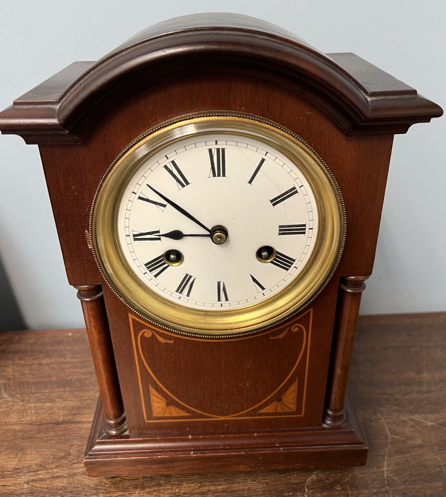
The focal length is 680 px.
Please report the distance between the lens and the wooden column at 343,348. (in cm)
48 centimetres
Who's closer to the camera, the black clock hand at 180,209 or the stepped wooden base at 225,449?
the black clock hand
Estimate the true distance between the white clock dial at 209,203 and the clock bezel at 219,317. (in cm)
8 centimetres
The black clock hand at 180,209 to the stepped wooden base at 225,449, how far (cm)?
19 centimetres
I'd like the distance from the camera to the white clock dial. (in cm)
42 centimetres
